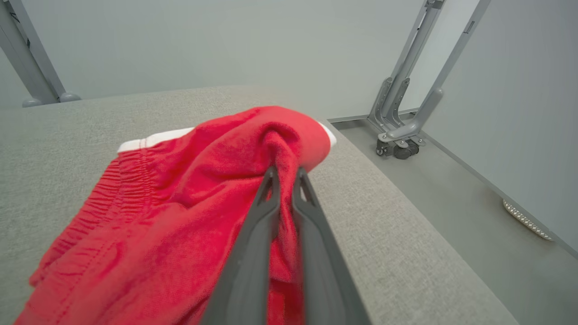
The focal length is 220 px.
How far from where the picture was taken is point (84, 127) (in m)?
0.223

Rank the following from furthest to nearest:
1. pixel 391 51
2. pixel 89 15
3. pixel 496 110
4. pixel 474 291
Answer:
pixel 391 51
pixel 496 110
pixel 89 15
pixel 474 291

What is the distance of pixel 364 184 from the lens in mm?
209

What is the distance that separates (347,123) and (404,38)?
34.1cm

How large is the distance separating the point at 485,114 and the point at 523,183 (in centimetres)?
20.1

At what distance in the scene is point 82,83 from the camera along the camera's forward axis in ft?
1.524

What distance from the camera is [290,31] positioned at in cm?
57.9

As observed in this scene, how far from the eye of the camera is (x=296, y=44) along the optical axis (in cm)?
60.6

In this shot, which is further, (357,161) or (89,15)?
(89,15)

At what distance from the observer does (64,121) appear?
0.229 meters

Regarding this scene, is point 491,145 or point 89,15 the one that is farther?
point 491,145

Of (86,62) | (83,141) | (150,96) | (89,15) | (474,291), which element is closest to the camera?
(474,291)

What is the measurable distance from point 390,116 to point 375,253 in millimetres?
796

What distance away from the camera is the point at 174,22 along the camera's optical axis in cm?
46.5

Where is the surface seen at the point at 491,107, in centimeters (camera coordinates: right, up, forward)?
(53.2, 13.7, 55.7)

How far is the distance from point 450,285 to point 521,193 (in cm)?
64.0

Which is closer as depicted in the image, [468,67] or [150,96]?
[150,96]

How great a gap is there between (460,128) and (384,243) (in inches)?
26.17

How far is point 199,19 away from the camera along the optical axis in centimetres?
48.1

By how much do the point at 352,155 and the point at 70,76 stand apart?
595mm

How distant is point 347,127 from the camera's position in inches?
34.43

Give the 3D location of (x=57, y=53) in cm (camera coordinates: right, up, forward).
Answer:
(-45.9, 21.1, 41.4)

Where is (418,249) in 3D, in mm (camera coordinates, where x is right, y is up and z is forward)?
(100, -69, 166)
